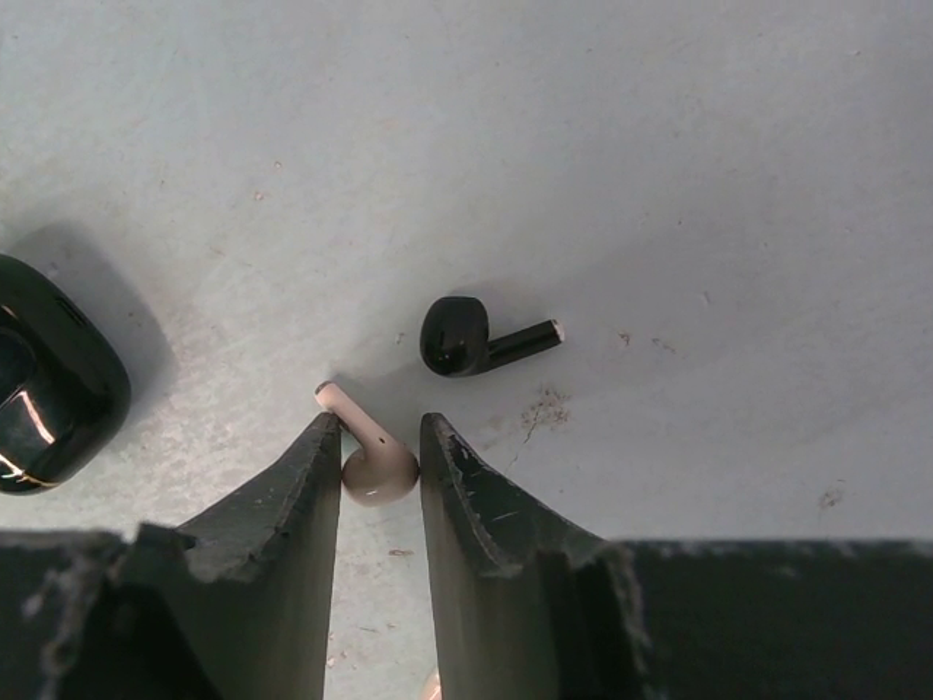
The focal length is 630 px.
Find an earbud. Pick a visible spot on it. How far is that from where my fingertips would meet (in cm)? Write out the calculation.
Where the fingertips would meet: at (376, 426), depth ≈ 14.9 cm
Earbud: at (462, 353), depth ≈ 13.5 cm
Ahead = object depth − fingertip depth = 13.5 − 14.9 = -1.4 cm
Right of the fingertips ≈ 1.8 cm
Down from the fingertips ≈ -1.7 cm
Total distance = √(ahead² + right² + down²) = √((-1.4)² + 1.8² + (-1.7)²) = 2.8 cm
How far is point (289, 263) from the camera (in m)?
0.144
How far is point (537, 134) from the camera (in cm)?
13.4
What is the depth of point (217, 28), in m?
0.135
